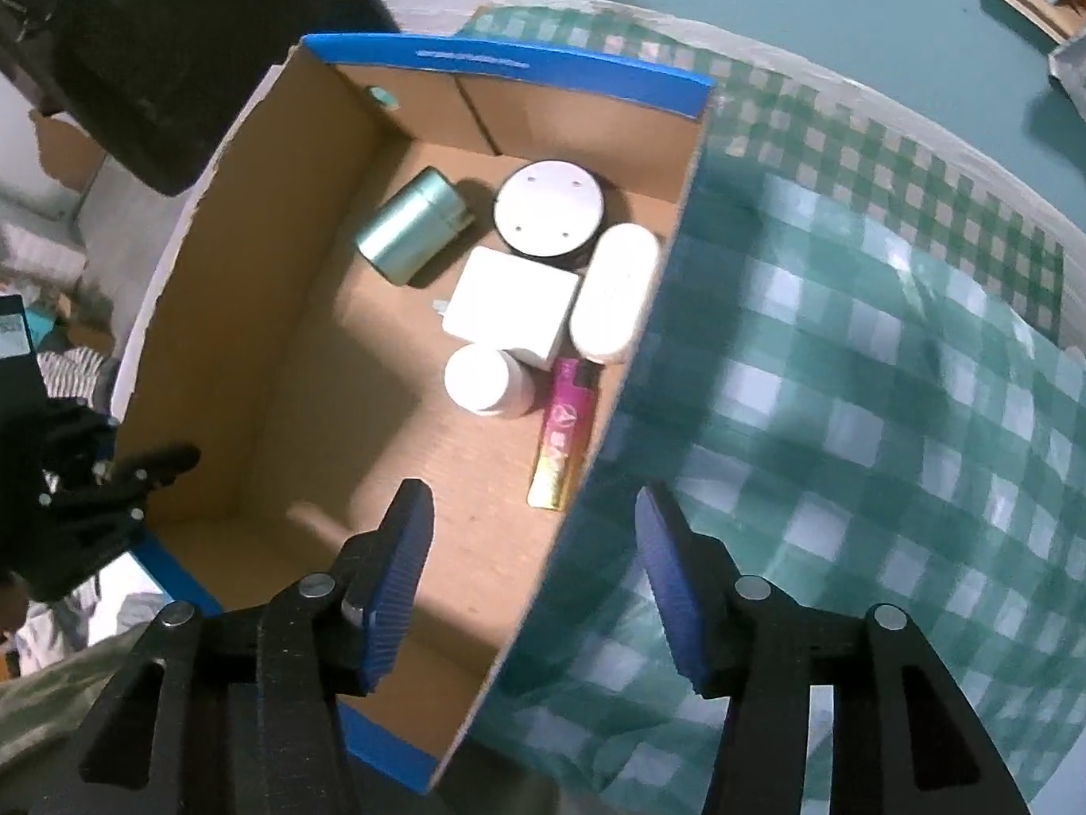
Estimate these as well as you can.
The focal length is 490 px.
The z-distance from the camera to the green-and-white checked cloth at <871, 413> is 8.9 inches.
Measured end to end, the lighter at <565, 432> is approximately 3.1 inches.
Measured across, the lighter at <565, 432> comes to 1.0 inches.
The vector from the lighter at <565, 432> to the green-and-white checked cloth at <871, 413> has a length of 6.8 inches.
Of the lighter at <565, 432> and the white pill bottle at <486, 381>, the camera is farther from the lighter.
